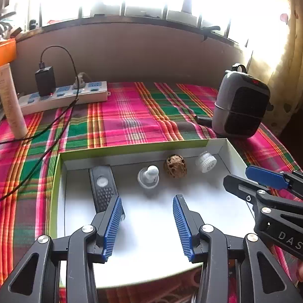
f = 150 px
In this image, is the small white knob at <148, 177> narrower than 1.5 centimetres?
nope

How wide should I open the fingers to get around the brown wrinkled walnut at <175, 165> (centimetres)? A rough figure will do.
3 centimetres

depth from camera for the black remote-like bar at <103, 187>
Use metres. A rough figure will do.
0.15 metres

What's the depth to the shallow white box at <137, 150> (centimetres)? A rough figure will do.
19 centimetres

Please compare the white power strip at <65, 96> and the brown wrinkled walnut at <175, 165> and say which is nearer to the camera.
the brown wrinkled walnut

